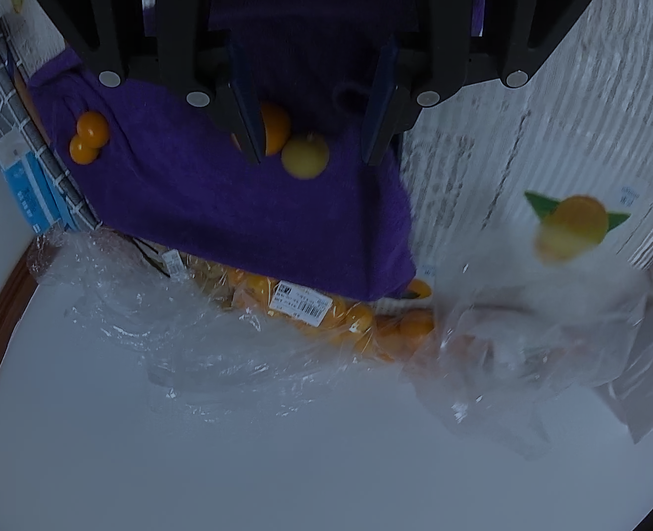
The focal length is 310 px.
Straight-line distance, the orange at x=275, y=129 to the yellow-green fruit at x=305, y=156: 2.2 centimetres.
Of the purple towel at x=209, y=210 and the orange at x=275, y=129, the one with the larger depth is the purple towel.
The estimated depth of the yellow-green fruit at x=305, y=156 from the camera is 15.5 centimetres.
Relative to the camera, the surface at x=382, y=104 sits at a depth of 8.0 centimetres.
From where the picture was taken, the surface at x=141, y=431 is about 33.0 centimetres away.
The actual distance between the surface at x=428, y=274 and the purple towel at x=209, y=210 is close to 20.3 centimetres.
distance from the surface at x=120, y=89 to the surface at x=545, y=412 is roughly 59.8 centimetres
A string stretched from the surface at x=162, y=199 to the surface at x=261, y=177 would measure 13.2 centimetres.
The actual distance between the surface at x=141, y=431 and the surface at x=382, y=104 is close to 47.4 centimetres.
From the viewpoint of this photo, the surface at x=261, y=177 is 20.7 centimetres away.
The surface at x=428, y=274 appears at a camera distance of 24.6 centimetres.
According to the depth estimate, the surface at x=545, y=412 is 30.7 centimetres from the camera.
